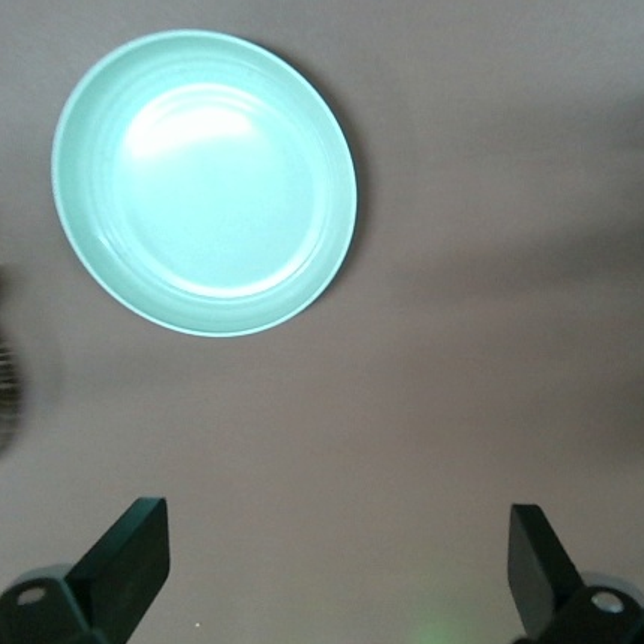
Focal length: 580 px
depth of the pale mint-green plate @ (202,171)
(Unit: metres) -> 0.395
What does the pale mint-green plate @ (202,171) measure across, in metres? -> 0.196
